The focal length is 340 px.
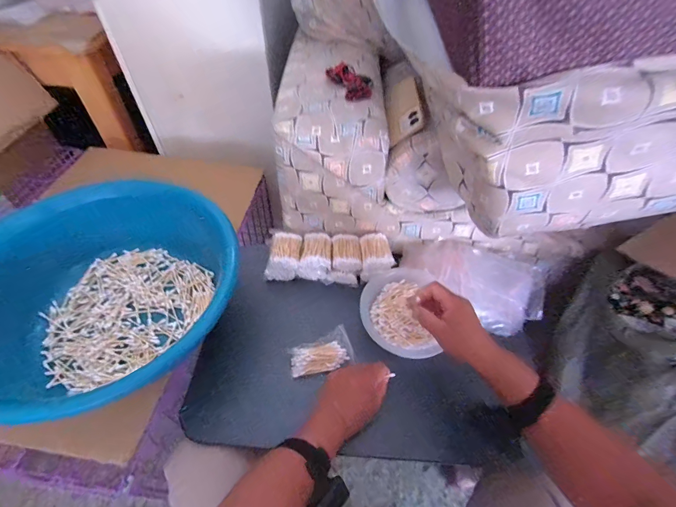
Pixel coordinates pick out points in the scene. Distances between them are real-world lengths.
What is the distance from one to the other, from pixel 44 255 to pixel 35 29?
0.650 m

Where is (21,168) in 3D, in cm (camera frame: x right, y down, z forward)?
(-75.0, -20.2, 79.6)

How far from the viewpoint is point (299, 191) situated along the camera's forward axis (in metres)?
0.604

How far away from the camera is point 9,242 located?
549mm

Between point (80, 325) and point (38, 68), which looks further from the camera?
point (38, 68)

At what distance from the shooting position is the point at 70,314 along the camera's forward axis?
57.9cm

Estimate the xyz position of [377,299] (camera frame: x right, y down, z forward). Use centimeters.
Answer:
(7.4, 8.7, 63.0)

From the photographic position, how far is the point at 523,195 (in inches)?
16.13

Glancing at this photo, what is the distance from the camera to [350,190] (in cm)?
60.9

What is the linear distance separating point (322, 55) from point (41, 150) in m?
0.744

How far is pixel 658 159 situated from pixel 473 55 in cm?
24.0

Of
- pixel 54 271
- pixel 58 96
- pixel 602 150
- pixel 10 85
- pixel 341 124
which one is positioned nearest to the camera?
pixel 602 150

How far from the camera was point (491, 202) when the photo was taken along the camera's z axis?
0.441 metres

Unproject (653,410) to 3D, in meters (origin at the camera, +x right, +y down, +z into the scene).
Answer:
(0.554, 0.276, 0.589)

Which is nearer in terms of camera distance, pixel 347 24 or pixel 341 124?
pixel 341 124

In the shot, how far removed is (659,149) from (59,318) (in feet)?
2.858

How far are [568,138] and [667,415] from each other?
55.7 cm

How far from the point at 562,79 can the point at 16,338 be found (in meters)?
0.796

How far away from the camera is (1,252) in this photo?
1.762 feet

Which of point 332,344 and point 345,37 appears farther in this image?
point 345,37

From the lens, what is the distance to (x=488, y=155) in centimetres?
38.7

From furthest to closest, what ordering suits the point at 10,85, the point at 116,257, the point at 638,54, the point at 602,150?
the point at 10,85, the point at 116,257, the point at 602,150, the point at 638,54

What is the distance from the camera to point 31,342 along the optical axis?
1.760 feet
